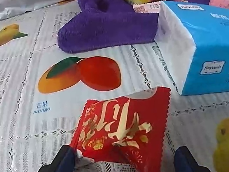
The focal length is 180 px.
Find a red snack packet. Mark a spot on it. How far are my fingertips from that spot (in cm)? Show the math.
Where the fingertips would meet: pixel (124, 149), depth ≈ 13.1 cm
Red snack packet: pixel (124, 133), depth ≈ 9.5 cm
Forward = object depth - fingertip depth = 9.5 - 13.1 = -3.6 cm
Right of the fingertips ≈ 0.0 cm
Down from the fingertips ≈ -1.9 cm
Distance = sqrt(forward^2 + right^2 + down^2) = sqrt((-3.6)^2 + 0.0^2 + (-1.9)^2) = 4.1 cm
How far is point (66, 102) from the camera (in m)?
0.148
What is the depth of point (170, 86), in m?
0.164
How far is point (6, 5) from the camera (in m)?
0.259
